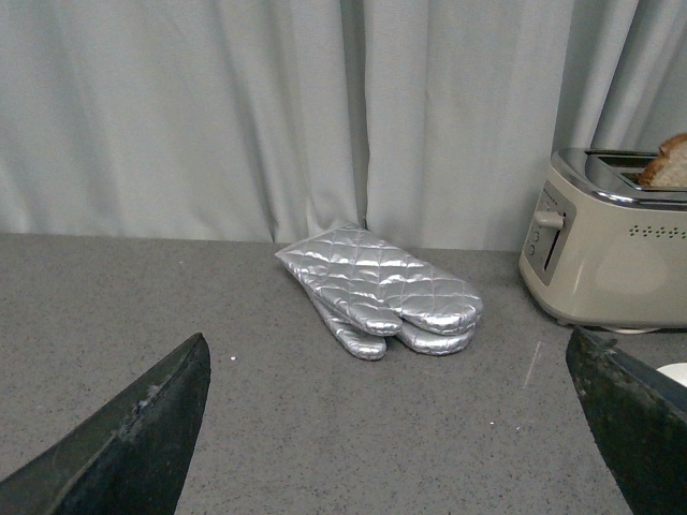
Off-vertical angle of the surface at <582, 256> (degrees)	3
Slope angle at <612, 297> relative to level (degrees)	87
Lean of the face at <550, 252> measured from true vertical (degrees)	1
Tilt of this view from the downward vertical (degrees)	59
